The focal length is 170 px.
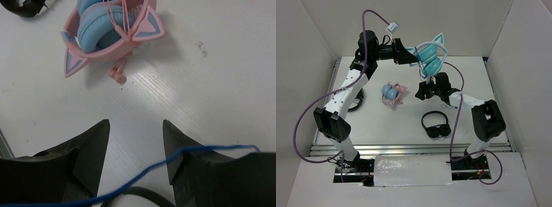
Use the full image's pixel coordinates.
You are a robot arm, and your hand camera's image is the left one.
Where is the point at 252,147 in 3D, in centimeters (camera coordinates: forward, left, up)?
(20.6, -13.6, -5.5)

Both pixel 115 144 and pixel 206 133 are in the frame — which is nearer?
pixel 206 133

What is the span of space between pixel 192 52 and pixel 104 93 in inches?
6.17

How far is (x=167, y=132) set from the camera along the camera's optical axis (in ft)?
0.416

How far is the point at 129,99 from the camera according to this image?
10.70 inches

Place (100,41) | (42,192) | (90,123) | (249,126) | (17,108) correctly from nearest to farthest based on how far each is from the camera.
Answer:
(42,192) < (249,126) < (100,41) < (90,123) < (17,108)

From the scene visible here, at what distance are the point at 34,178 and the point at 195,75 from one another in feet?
0.748

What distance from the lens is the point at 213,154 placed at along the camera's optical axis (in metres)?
0.077

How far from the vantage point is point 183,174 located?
0.079 m

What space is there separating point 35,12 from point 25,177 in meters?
0.430

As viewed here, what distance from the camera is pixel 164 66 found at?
25.9 cm

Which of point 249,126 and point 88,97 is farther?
point 88,97

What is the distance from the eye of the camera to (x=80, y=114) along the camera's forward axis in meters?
0.300

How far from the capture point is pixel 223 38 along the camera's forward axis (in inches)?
9.27

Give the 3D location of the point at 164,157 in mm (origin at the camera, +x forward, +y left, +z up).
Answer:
(240, -33, -79)

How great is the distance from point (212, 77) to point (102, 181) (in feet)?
0.751

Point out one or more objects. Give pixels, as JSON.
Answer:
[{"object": "loose blue cable", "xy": [172, 157]}]

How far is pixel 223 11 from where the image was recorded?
241mm
